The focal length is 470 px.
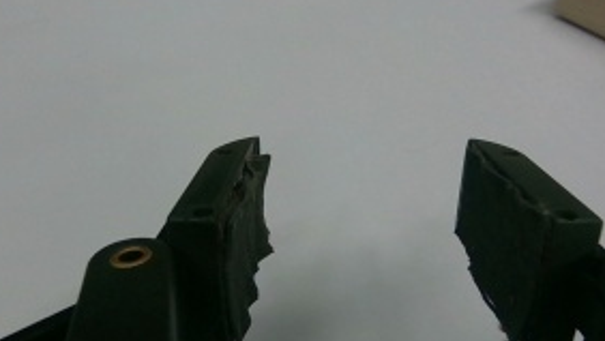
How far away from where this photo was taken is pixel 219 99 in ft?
0.740

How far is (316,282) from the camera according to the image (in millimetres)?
163

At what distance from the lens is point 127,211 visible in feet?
0.603

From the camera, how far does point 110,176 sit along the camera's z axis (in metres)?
0.195

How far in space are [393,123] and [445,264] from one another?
74 millimetres

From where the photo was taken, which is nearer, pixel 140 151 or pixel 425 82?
pixel 140 151

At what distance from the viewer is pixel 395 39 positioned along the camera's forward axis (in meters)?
0.258

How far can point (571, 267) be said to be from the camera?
0.072 metres

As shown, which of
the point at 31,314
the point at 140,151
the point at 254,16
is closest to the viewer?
the point at 31,314

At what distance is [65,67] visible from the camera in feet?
0.797

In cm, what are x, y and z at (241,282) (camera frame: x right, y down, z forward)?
(-1.1, 2.0, 8.4)

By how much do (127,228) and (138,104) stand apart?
7.2 centimetres

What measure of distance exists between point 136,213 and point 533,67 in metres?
0.208

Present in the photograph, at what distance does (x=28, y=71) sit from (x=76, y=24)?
0.045 metres

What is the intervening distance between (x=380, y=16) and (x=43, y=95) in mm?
186

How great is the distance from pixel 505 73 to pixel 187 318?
0.705ft

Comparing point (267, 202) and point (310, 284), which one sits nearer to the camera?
point (310, 284)

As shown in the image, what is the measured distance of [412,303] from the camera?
15.7 cm

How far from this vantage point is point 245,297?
8.8 centimetres

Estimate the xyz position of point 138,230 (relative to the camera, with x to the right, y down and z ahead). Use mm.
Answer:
(-61, 23, 178)

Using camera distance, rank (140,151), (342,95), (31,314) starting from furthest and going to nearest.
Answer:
(342,95), (140,151), (31,314)

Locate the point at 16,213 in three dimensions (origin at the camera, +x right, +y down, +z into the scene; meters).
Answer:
(-0.110, 0.017, 0.183)

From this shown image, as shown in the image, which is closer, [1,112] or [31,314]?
[31,314]
